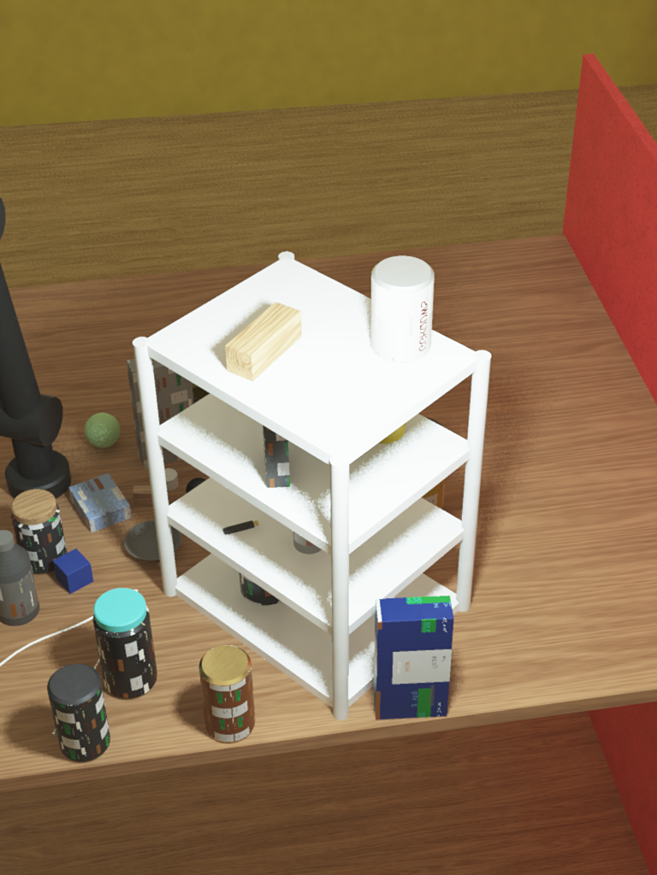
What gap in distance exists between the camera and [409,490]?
1.736 meters

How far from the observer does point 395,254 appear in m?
2.694

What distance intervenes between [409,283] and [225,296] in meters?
0.286

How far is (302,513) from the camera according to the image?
1.706 metres

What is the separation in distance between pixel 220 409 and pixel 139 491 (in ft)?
1.129

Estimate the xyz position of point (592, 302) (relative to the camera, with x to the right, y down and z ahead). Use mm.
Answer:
(483, -246, 2565)

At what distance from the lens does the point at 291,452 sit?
179.3cm

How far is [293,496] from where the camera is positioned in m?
1.731

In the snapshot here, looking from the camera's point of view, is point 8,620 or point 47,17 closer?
point 8,620

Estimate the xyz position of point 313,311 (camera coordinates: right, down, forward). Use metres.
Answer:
(-0.019, -0.160, 1.781)

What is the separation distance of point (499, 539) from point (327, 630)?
429 millimetres

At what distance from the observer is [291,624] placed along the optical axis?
1954 millimetres

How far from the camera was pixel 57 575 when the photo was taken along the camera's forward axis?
6.667ft

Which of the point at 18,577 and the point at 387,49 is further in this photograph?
the point at 387,49

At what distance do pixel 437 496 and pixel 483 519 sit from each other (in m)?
0.087

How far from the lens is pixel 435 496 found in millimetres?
2099
